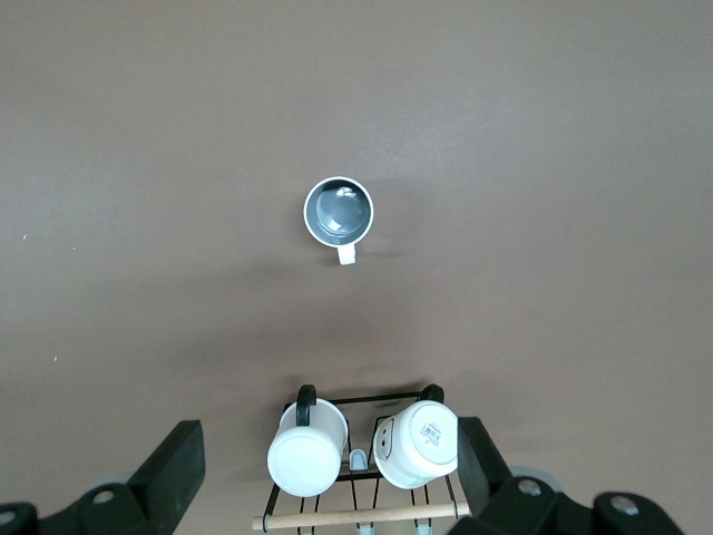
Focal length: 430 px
Should the arm shift up or down, in the image from its camera, to be aimed at the cup at <338, 205>? Answer in a sentence. For the fingers to point right at the cup at <338, 205>, the wrist-cam view says move up.
Distance the end effector must still advance to come level with the cup at <338, 205>? No need to be exact. Answer in a sentence. To be level with the cup at <338, 205>, the gripper must still advance 43 cm.
